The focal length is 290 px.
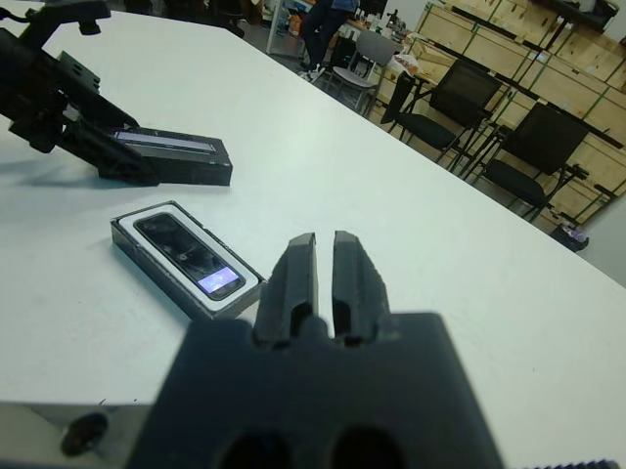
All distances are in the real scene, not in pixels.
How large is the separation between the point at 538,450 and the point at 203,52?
793mm

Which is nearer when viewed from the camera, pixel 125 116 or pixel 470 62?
pixel 125 116

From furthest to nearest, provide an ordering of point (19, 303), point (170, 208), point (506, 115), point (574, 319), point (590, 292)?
point (506, 115)
point (590, 292)
point (574, 319)
point (170, 208)
point (19, 303)

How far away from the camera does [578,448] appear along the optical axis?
8.85 inches

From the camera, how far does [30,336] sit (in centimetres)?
15.2

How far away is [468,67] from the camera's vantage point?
2.237 meters

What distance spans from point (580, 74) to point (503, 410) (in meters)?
2.864

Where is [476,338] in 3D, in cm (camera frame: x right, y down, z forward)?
(14.6, 8.3, 27.5)

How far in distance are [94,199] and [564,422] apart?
431 millimetres

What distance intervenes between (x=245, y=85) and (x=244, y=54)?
0.736ft

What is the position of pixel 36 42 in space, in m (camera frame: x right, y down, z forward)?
(-0.212, -0.154, 0.201)

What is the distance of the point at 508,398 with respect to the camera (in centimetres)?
23.7

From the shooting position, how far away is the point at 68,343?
15.7 cm

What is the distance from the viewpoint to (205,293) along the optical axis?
0.185 m

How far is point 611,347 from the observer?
349mm

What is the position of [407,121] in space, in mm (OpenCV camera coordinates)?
(631, -966, 2167)

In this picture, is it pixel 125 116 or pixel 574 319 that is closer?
pixel 125 116

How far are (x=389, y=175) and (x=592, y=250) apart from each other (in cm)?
260.6

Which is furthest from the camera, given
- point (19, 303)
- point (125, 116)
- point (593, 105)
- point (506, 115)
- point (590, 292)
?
point (506, 115)

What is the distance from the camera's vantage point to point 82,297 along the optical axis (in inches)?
6.94

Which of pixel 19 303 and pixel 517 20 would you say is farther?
pixel 517 20

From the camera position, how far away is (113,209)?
0.763 feet

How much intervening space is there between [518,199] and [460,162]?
0.551m
